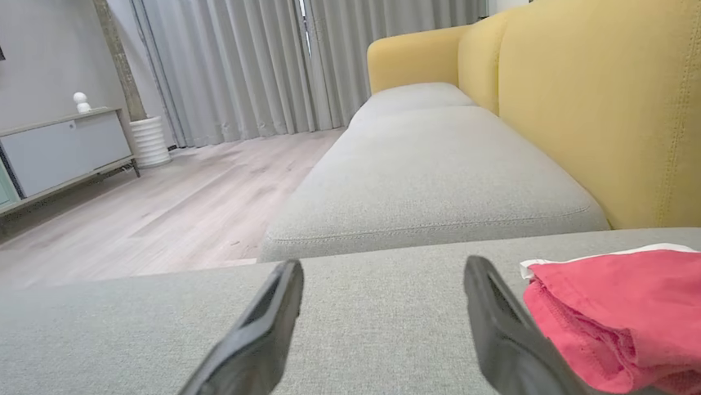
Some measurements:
Input: The point at column 1, row 208 or the point at column 563, row 222: which one is nearer the camera?
Output: the point at column 563, row 222
Input: How far does the camera sit from the point at column 583, row 204? No need to be exact.
Output: about 59 cm
Input: how much further back is the point at column 638, row 177 compared to the point at column 400, row 295
No need to be exact.
Output: about 20 cm
Input: Estimate how far from the lens the point at column 55, row 87 is. No need to be exact.
Output: about 281 cm
Input: what depth is the point at column 270, row 77 at
No need to be exact.
Output: about 373 cm
Input: What is the true 3D distance from the point at column 583, row 204 to the point at column 563, row 222? No need to be exact.
Output: about 5 cm
